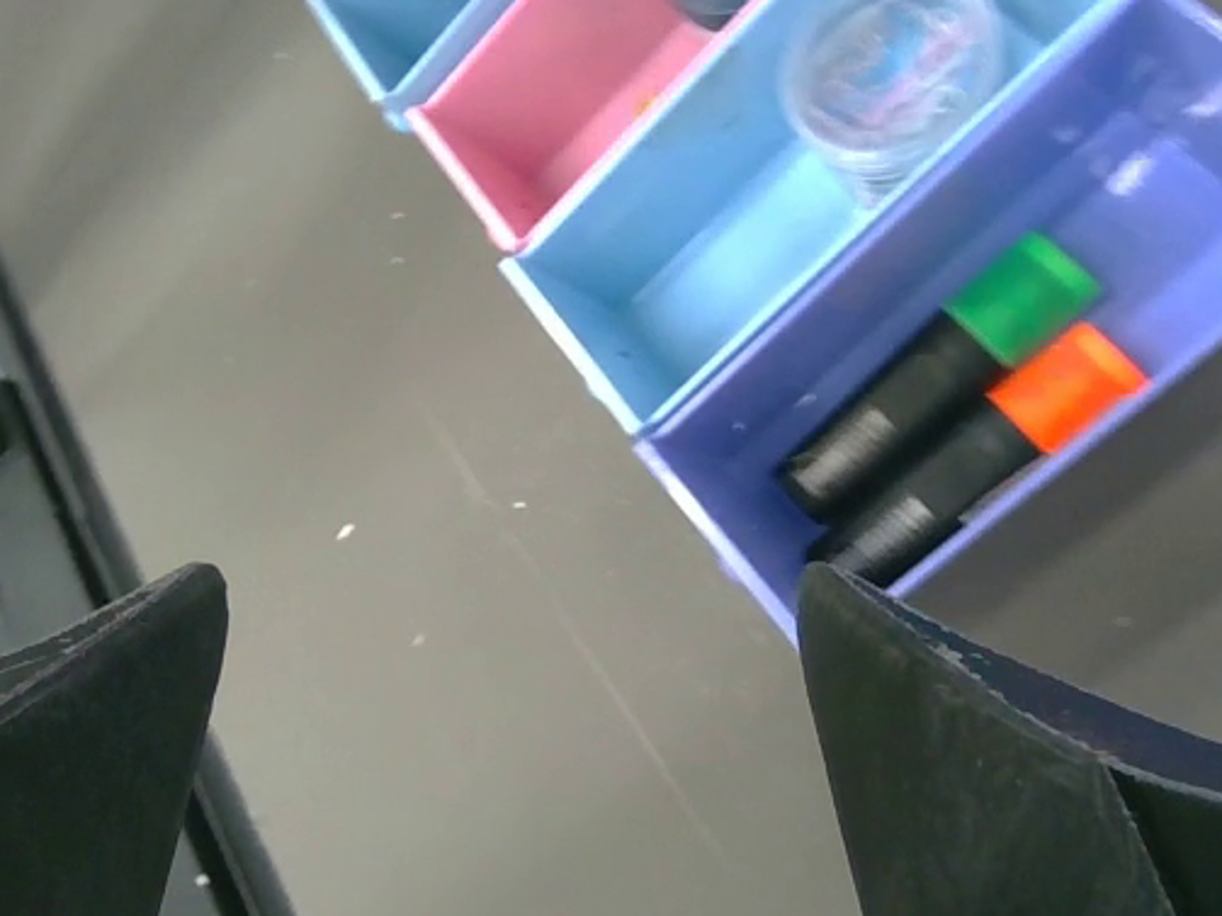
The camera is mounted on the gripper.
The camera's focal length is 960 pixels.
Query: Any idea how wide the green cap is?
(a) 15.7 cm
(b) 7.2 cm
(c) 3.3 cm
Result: (c)
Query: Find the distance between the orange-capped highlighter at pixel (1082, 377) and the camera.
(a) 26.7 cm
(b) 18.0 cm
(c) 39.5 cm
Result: (a)
